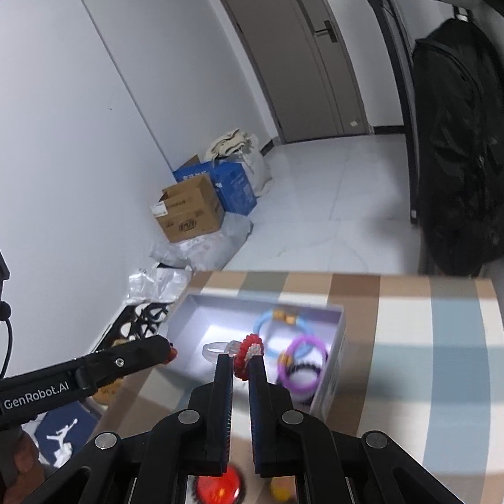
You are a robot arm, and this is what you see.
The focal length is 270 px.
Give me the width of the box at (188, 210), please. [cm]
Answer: Around 29.0cm
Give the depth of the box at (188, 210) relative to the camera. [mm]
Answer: Around 1115mm
